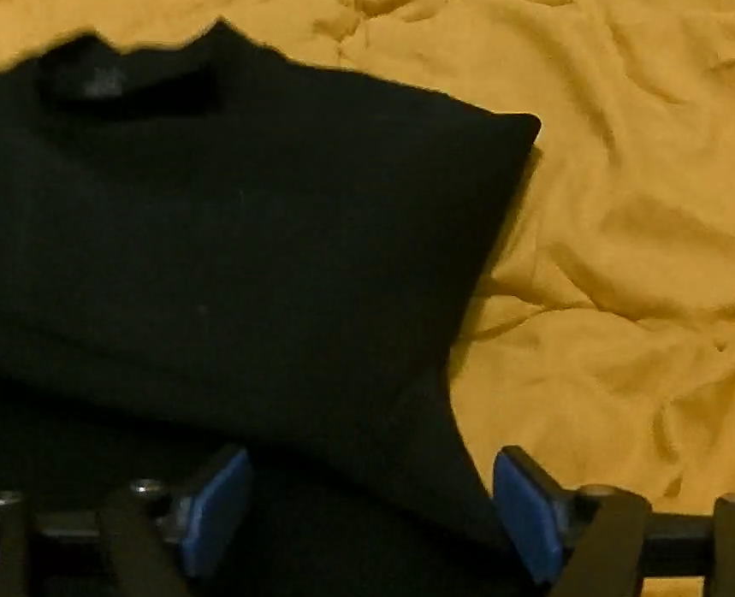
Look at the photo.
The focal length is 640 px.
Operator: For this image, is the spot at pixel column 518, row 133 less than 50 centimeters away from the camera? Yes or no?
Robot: yes
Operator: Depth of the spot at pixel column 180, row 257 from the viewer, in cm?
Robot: 22.9 centimeters
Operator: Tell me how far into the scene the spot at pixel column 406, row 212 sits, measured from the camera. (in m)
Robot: 0.241 meters
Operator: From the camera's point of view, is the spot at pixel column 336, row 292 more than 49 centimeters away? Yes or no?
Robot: no
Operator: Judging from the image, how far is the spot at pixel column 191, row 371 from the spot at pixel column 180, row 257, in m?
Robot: 0.058 meters
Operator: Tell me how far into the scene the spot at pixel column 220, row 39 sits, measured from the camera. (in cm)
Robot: 37.0 centimeters
